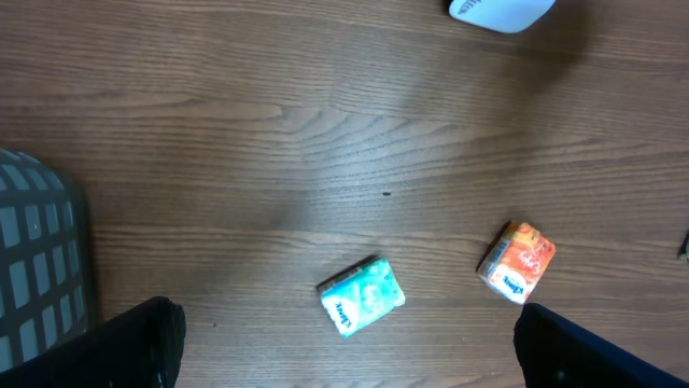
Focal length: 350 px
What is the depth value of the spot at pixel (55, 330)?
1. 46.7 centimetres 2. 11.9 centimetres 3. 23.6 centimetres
3
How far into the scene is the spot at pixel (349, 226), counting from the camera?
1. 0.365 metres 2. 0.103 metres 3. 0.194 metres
1
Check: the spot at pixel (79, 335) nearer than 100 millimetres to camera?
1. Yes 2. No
2
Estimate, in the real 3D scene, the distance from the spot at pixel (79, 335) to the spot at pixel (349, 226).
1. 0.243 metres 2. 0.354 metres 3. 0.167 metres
1
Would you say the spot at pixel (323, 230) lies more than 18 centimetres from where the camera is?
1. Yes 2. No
1
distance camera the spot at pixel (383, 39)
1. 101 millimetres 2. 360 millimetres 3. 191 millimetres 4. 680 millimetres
2
